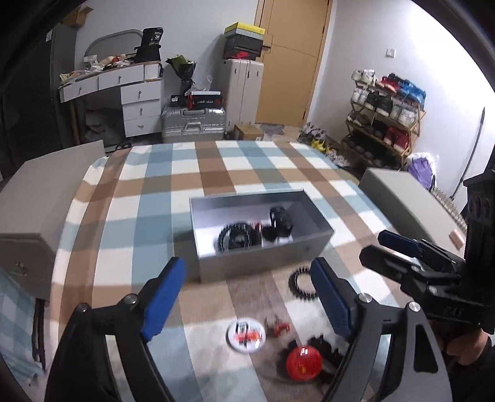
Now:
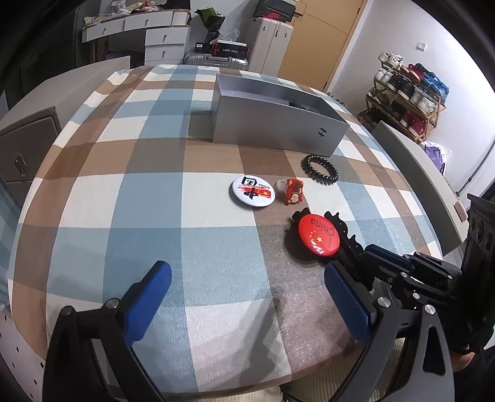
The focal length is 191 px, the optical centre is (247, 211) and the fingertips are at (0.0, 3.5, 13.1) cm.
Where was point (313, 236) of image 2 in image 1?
[301, 368]
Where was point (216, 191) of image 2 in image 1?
[216, 342]
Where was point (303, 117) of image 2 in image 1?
[286, 247]
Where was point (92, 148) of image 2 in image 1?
[92, 295]
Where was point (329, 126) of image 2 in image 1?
[313, 242]
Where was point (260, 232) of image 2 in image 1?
[258, 373]
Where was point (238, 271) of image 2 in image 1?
out of view
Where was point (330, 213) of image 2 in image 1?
[315, 338]
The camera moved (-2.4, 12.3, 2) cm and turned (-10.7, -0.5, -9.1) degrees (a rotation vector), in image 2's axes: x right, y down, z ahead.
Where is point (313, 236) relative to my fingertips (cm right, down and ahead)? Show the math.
Same point in image 1: (301, 368)
Lens distortion: too large to triangulate
Depth by eye ≈ 15.1 cm
Right of the camera ≈ 5.5 cm
Down from the camera ≈ 2.1 cm
Offset = (right, down, depth) - fingertips = (5.5, 2.1, 15.1) - (0.0, 3.5, 13.1) = (5.5, -1.4, 2.0) cm
Would the fingertips close on that exact spot? no
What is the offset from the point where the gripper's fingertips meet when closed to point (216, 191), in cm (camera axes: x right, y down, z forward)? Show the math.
Same point in image 1: (216, 342)
Lens distortion: too large to triangulate
Depth by eye ≈ 17.8 cm
Right of the camera = (x - centre x) · depth / focal length = (216 - 247) · 17.8 / 191 = -2.9 cm
Down from the camera = (y - centre y) · depth / focal length = (191 - 211) · 17.8 / 191 = -1.9 cm
Offset = (right, down, depth) - fingertips = (-2.9, -1.9, 17.8) - (0.0, 3.5, 13.1) = (-2.9, -5.4, 4.7) cm
Would the fingertips close on that exact spot? no
